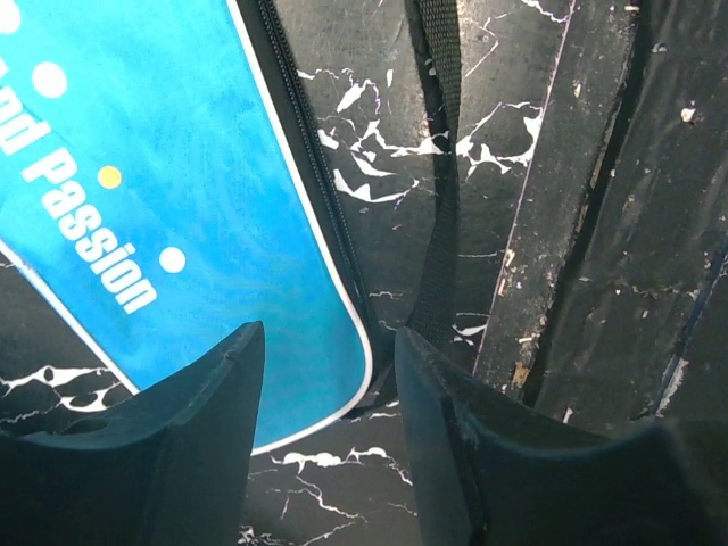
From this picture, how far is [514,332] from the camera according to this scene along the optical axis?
24.1 cm

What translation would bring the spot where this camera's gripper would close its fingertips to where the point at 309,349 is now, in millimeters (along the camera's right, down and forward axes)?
(-11, 13, 54)

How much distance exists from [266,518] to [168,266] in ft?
0.501

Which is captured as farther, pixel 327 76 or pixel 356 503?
pixel 356 503

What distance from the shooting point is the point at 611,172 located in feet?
0.715

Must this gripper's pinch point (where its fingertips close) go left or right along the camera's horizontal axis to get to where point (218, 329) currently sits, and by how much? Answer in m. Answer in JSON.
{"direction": "left", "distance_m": 0.048}

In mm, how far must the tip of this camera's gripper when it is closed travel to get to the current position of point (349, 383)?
67

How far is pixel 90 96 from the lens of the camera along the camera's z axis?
6.68 inches

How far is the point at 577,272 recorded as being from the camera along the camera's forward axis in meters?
0.233

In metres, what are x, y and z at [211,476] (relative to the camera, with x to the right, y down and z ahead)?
(-0.028, 0.037, 0.087)

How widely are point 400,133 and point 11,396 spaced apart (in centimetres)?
21.5

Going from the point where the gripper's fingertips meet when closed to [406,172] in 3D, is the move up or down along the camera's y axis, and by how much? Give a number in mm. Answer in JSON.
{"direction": "up", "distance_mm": 60}

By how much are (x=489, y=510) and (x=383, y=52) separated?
0.169 m

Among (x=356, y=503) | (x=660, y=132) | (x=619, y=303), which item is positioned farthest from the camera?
(x=356, y=503)

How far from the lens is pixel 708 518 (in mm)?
31

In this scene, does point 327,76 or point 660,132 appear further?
point 660,132

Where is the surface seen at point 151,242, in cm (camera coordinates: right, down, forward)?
(-8.2, -1.2, 18.6)

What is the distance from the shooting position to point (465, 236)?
8.49 inches

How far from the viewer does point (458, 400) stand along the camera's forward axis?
89 millimetres

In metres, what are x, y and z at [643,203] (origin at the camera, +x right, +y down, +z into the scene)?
(0.122, -0.031, 0.223)

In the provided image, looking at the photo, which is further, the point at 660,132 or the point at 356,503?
the point at 356,503

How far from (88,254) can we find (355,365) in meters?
0.116

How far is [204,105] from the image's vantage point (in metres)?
0.173

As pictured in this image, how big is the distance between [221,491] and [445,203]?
0.149 meters

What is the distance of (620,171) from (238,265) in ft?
0.546

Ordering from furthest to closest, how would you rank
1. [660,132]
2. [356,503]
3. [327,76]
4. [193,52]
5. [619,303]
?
1. [356,503]
2. [619,303]
3. [660,132]
4. [327,76]
5. [193,52]

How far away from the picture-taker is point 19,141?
0.171 metres
